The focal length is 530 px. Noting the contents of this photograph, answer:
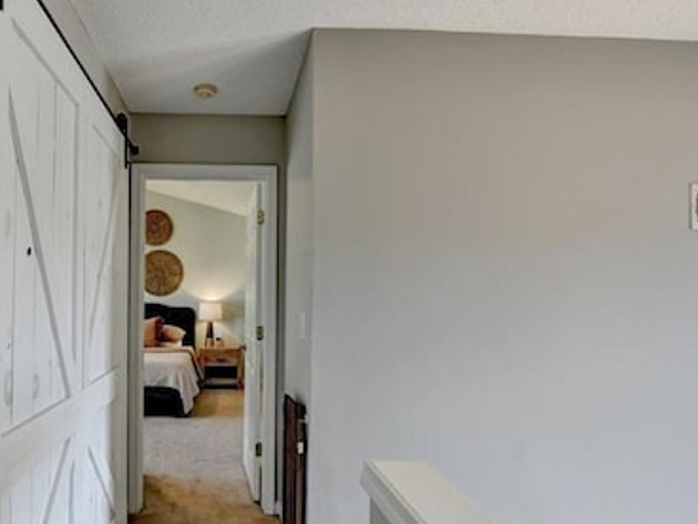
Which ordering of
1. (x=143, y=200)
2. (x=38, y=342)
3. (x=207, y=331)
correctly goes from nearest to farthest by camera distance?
(x=38, y=342)
(x=143, y=200)
(x=207, y=331)

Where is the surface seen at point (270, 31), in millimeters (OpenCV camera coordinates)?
(-335, -929, 2208)

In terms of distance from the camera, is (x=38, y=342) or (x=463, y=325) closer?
(x=38, y=342)

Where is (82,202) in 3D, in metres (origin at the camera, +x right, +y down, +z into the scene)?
(-1.00, -0.22, 1.87)

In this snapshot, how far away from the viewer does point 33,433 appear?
135 centimetres

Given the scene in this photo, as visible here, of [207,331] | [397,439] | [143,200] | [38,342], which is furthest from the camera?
[207,331]

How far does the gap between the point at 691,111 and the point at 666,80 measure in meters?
0.16

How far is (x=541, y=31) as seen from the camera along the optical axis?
238 centimetres

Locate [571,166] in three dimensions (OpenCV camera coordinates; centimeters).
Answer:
(89, -38, 241)

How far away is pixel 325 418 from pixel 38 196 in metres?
1.32

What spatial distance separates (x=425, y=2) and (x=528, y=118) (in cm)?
65

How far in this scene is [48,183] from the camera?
1515 millimetres

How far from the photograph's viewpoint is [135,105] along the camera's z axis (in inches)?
113

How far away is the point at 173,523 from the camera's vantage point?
2763 millimetres

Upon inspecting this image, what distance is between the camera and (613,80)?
247 cm

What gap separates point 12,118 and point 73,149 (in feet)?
1.73

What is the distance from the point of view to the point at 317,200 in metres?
2.16

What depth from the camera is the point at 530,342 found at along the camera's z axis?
90.8 inches

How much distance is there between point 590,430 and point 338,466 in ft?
3.43

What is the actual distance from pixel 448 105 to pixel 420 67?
0.63 feet

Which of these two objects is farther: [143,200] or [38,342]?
[143,200]

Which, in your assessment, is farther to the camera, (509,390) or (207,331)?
(207,331)

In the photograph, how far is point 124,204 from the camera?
266 centimetres
